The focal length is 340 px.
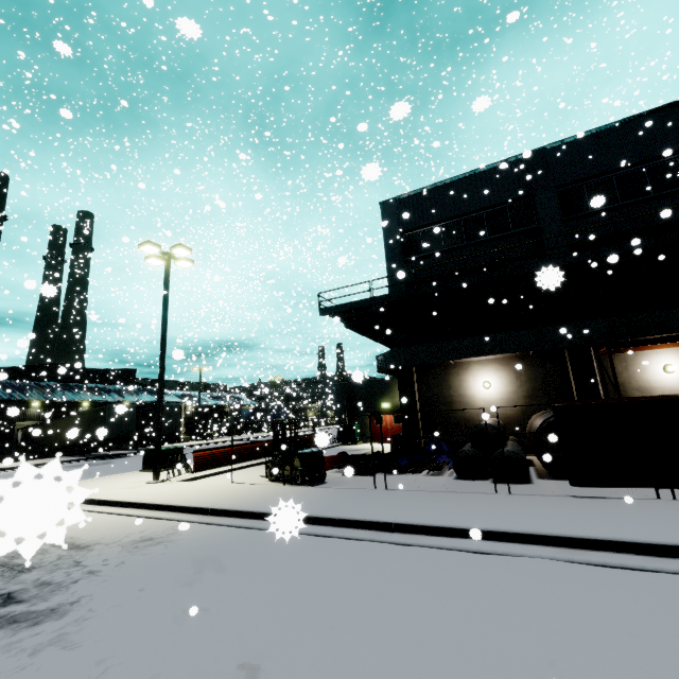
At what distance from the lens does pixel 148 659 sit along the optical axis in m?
3.59

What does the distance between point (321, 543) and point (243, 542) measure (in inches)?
65.5

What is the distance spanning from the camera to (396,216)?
67.1 feet

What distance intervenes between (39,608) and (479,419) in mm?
16338

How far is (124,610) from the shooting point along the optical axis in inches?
181

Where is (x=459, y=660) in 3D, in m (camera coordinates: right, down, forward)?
(1.17, 3.11, 3.29)

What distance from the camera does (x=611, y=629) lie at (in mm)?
3611

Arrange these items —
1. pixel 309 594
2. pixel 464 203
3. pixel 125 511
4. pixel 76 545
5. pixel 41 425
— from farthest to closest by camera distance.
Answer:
pixel 41 425 → pixel 464 203 → pixel 125 511 → pixel 76 545 → pixel 309 594

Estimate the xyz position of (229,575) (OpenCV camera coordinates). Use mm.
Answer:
(-1770, 3805, 5473)

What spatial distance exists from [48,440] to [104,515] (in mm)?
31391

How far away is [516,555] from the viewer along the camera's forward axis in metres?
5.46

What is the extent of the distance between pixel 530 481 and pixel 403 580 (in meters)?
7.30

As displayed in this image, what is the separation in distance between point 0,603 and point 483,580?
708cm

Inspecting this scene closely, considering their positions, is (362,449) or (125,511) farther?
(362,449)

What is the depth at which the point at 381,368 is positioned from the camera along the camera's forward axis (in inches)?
758

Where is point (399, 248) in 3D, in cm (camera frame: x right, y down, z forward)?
(353, -534, 2000)

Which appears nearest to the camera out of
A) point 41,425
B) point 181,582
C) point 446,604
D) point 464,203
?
point 446,604

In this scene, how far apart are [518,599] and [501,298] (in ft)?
49.7

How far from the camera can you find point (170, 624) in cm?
421

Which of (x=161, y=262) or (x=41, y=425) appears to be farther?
(x=41, y=425)

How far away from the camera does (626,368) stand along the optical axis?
47.7 ft

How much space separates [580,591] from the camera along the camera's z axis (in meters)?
4.36

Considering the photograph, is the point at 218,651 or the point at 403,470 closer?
the point at 218,651
